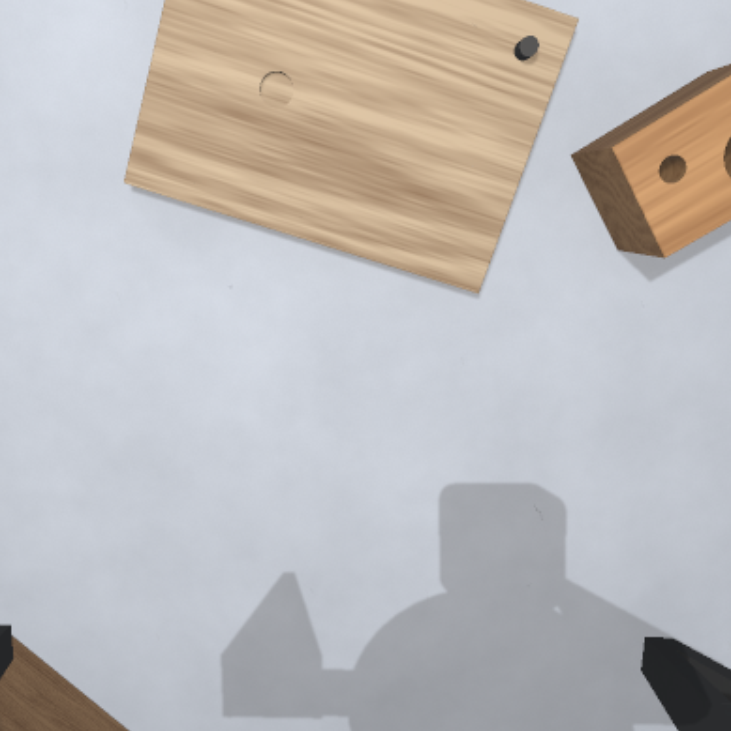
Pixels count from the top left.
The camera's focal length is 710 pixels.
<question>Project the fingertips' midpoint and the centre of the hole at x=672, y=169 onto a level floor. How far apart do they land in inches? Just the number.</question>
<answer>7</answer>
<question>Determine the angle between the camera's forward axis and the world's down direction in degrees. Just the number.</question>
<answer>13</answer>
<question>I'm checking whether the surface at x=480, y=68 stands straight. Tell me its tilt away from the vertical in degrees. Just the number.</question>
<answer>90</answer>
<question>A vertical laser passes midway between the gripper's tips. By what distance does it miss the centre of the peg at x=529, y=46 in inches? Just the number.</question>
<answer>7</answer>
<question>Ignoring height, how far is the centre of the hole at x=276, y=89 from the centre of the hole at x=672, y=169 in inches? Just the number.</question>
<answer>7</answer>
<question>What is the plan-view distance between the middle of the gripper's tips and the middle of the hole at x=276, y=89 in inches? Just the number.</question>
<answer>5</answer>
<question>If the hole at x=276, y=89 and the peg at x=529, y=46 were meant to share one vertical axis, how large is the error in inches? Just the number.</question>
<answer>5</answer>
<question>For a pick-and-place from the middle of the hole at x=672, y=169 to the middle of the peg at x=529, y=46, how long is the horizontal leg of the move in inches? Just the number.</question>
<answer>3</answer>
